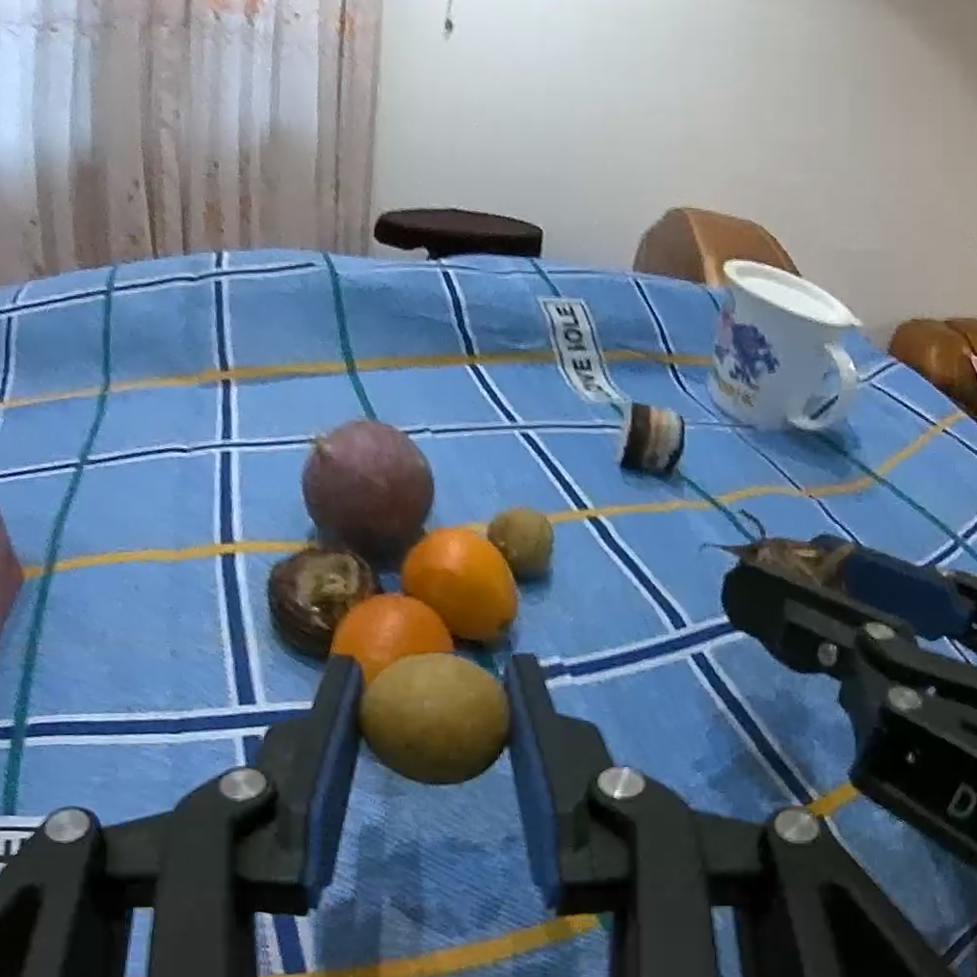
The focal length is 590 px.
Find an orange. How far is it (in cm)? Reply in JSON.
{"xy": [457, 571], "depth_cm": 18.5}
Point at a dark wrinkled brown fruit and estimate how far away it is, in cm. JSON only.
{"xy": [312, 589], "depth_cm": 18.3}
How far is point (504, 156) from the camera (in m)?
2.108
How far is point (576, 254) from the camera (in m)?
2.293
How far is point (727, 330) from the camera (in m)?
0.348
